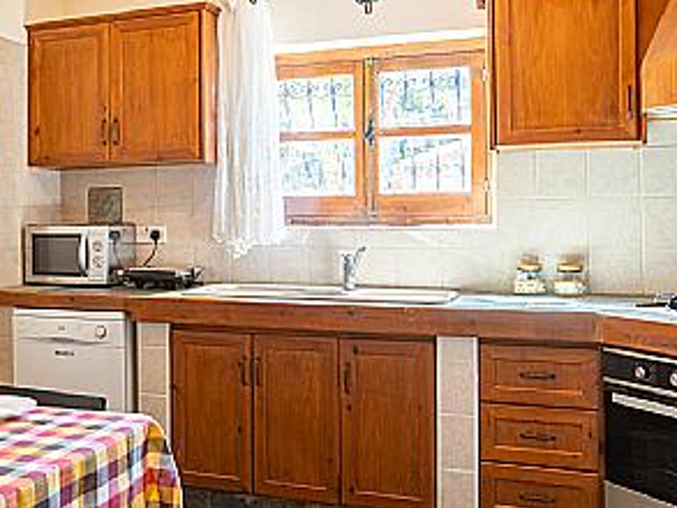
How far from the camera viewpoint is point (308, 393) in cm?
397

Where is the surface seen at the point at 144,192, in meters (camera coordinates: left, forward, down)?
(1.02, 4.82, -0.32)

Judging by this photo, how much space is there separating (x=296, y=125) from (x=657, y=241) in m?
1.73

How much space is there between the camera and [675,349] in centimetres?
334

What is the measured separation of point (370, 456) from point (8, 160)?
2263 millimetres

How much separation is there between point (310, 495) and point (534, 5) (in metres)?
2.19

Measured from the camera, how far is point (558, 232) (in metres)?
4.27

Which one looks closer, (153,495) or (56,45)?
(153,495)

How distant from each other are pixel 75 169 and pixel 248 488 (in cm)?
192

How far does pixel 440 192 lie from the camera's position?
4504 mm

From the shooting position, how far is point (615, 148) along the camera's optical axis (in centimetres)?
415

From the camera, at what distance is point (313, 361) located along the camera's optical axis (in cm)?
395

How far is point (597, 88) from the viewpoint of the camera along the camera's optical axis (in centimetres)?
382

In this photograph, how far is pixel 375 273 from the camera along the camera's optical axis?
4.53 metres

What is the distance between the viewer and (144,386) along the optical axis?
4.20 m

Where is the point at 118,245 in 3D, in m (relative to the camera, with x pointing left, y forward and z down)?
(1.12, 4.69, -0.04)

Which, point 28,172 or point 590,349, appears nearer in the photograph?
point 590,349

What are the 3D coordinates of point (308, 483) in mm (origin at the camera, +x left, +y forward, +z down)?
(137, 3987, 944)

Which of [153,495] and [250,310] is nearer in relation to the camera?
[153,495]

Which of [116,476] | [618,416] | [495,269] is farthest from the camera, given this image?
[495,269]

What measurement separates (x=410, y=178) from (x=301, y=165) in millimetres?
552

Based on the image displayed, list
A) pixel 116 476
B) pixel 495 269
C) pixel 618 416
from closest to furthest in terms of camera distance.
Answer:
pixel 116 476, pixel 618 416, pixel 495 269

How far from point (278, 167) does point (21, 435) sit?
2452 mm
